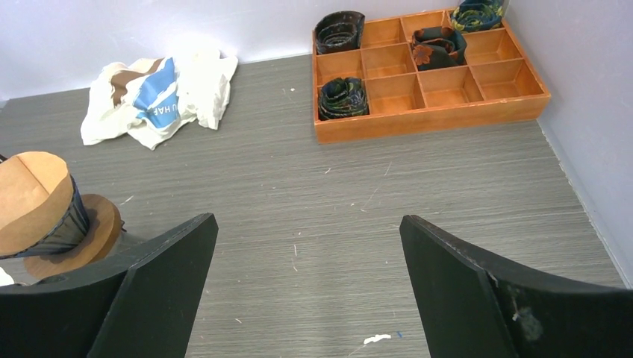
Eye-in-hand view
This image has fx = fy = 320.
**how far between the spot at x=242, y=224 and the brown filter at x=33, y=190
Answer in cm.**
25.2 centimeters

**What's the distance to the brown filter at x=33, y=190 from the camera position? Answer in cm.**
28.1 centimeters

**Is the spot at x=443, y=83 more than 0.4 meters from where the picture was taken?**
yes

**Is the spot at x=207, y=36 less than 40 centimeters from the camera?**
no

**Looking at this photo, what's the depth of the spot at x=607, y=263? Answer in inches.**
14.7 inches

